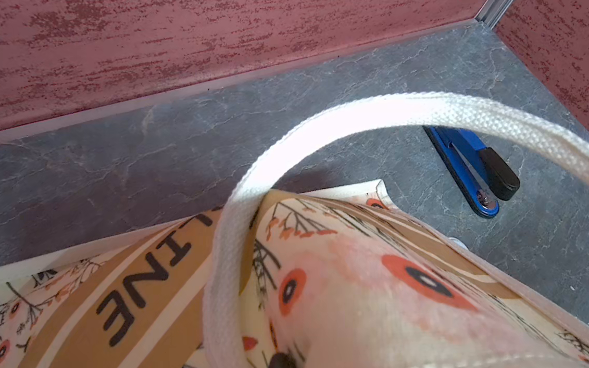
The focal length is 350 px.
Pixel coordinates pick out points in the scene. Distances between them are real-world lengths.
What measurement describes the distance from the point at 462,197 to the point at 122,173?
43.6 cm

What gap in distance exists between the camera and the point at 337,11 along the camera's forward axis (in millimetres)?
519

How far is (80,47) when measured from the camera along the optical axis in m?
0.376

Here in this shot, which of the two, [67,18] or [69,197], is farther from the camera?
[69,197]

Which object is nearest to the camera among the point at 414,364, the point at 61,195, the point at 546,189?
the point at 414,364

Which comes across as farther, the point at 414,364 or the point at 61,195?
the point at 61,195

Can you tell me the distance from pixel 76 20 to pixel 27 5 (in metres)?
0.040

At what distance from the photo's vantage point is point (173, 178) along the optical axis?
1.336ft

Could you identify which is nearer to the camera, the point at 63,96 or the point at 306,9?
the point at 63,96

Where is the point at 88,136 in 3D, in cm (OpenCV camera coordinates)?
(-23.9, -5.3, 41.0)

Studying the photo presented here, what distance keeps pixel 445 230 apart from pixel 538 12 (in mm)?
515

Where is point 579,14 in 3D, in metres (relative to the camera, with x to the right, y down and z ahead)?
(0.515, -0.286, 0.614)

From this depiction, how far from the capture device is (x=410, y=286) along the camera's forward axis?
0.091 m

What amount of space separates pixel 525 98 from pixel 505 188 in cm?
27.8

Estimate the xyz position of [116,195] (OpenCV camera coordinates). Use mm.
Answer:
(-192, 11, 384)

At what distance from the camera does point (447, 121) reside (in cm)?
13.8

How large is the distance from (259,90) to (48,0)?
0.251 meters

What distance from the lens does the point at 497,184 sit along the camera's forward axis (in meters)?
0.442

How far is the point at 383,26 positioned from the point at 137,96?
0.423 metres

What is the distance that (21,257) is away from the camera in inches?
13.29

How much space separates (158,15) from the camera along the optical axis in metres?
0.388

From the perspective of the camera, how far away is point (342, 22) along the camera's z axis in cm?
54.5

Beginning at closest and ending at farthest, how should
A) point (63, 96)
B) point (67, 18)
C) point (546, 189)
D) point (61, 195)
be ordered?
1. point (67, 18)
2. point (61, 195)
3. point (63, 96)
4. point (546, 189)
